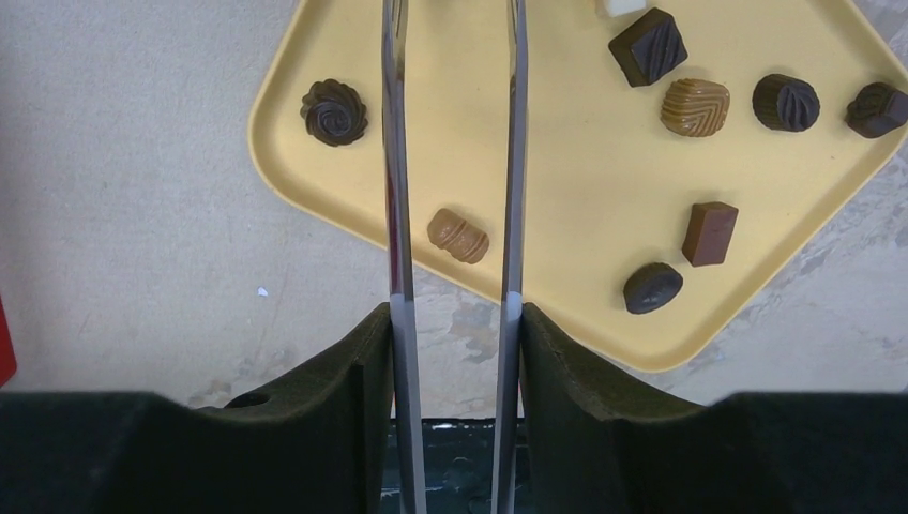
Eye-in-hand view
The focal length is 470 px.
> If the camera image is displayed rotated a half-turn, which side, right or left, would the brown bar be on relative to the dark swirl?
Left.
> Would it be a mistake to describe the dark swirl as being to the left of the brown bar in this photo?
No.
